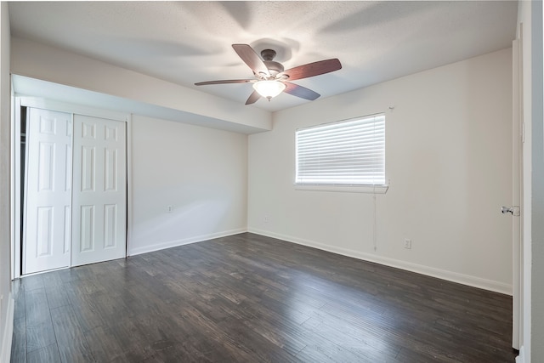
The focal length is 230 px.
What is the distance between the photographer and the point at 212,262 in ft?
10.6

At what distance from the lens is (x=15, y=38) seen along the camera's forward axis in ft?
7.06

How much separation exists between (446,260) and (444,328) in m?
1.12

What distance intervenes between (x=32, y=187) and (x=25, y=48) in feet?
5.19

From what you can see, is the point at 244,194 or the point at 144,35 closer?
the point at 144,35

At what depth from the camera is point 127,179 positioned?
3.53 metres

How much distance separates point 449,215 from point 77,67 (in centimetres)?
443

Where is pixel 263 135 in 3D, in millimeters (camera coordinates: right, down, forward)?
(-167, -952, 4789)

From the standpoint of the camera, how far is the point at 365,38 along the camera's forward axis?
7.10 feet

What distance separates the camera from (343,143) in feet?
11.8

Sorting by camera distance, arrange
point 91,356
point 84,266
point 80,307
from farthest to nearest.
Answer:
point 84,266, point 80,307, point 91,356

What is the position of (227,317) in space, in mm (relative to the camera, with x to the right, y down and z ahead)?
(-375, 1144, 1942)

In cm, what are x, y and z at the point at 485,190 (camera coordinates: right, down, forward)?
(225, 9, 243)

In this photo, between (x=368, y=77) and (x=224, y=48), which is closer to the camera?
(x=224, y=48)

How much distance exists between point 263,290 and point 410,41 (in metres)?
2.86

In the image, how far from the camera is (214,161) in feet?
15.0

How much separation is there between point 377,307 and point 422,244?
1.21 m

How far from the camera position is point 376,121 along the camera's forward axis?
3.22 metres

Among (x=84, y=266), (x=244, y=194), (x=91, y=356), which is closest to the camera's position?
(x=91, y=356)

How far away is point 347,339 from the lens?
1.67 meters

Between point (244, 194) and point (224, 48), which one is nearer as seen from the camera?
point (224, 48)

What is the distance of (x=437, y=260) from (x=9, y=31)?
4.82 metres

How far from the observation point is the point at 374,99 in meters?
3.22
